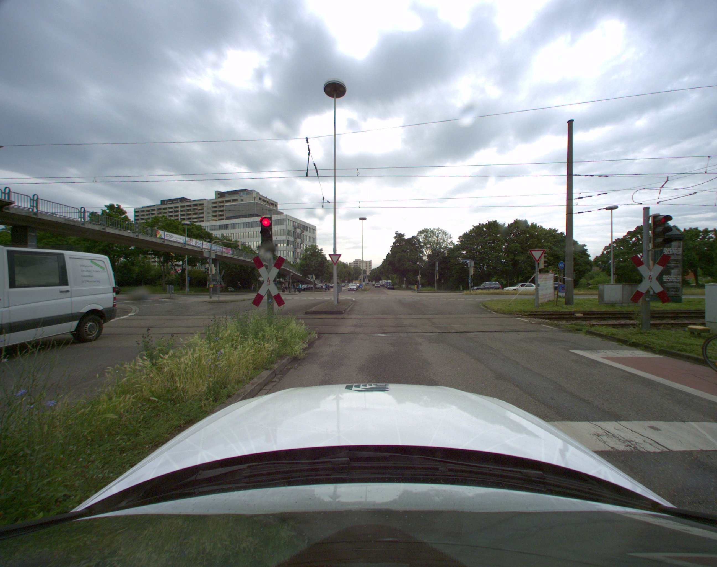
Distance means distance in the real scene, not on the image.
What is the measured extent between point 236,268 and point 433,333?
51.5 m

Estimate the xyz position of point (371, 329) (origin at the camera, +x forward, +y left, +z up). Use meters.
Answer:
(8.84, -0.28, -1.53)

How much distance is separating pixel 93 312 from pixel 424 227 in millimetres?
66396

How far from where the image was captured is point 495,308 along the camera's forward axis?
14.4 metres

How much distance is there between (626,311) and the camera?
1451 cm

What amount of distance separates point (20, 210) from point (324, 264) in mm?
40248

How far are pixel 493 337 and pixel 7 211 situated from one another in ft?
86.1

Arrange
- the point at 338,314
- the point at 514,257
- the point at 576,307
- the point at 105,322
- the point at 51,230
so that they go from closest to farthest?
the point at 105,322 < the point at 338,314 < the point at 576,307 < the point at 51,230 < the point at 514,257

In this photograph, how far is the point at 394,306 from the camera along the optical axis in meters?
16.1

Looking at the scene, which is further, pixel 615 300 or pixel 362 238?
pixel 362 238

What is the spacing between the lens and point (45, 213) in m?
17.5

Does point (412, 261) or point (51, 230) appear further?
point (412, 261)

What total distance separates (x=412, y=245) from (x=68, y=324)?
67914mm

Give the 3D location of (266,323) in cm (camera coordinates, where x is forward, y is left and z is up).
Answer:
(551, 200, -84)

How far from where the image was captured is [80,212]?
19451 mm

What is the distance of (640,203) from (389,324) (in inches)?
530

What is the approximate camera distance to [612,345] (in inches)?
250

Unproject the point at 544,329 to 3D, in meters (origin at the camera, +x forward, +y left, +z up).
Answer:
(8.64, -5.84, -1.50)

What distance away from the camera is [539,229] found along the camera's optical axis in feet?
174

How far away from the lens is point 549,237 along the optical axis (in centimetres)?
5194

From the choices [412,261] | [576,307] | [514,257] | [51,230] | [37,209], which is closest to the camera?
[576,307]

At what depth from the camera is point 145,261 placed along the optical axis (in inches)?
2337

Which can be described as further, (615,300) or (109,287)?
(615,300)
